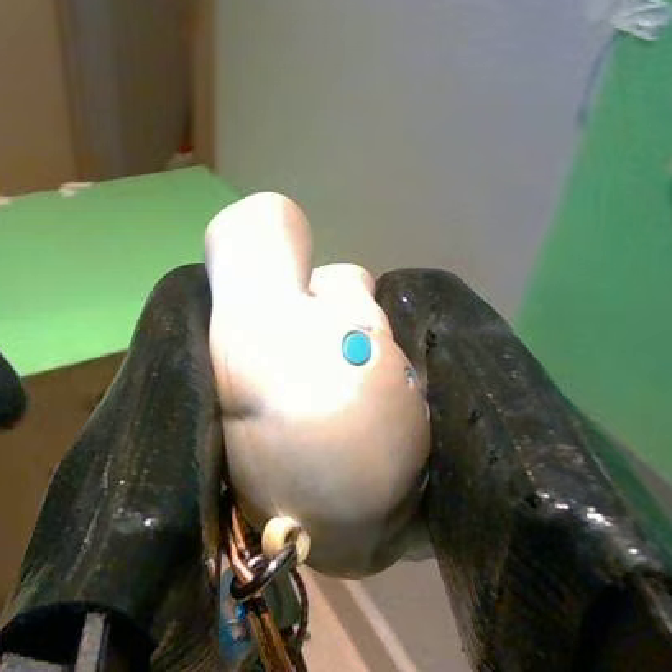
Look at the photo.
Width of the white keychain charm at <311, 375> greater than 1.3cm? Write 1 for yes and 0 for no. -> 1
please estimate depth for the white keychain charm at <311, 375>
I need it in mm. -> ~70mm
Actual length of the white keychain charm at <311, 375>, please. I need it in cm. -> ~5cm
